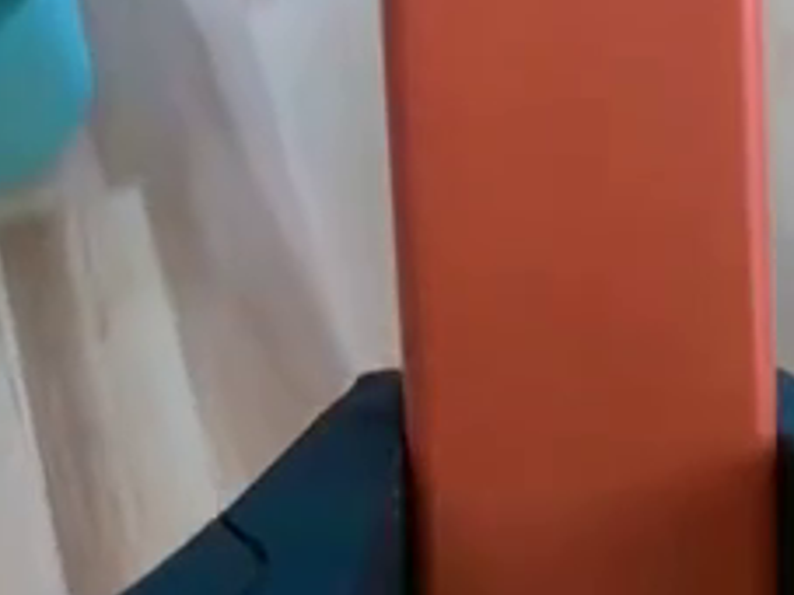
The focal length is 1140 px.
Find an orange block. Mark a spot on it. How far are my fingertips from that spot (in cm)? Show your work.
Where the fingertips would meet: pixel (573, 420), depth ≈ 10.9 cm
Orange block: pixel (575, 134), depth ≈ 8.6 cm
Forward = object depth − fingertip depth = 8.6 − 10.9 = -2.3 cm
Right of the fingertips ≈ -0.2 cm
Down from the fingertips ≈ -2.5 cm
Distance = √(forward² + right² + down²) = √((-2.3)² + (-0.2)² + (-2.5)²) = 3.4 cm
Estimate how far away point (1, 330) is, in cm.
32.1
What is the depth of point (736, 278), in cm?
8.6
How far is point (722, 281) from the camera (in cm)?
8.6
